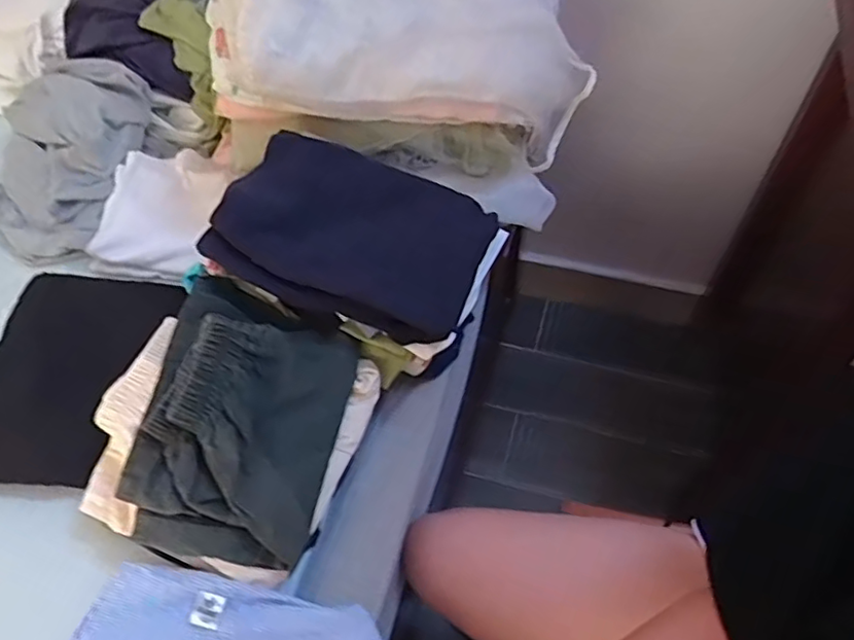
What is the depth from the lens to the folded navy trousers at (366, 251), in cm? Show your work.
Edge pixels: (226, 189), (473, 286)
Actual size across the view ≈ 24.3 cm
Apparent size = √((473 − 226)² + (286 − 189)²) = 265 px
Focal length ≈ 620 px
Distance from the camera = focal length × actual size ÷ apparent size = 620 × 24.3 ÷ 265 = 56.9 cm
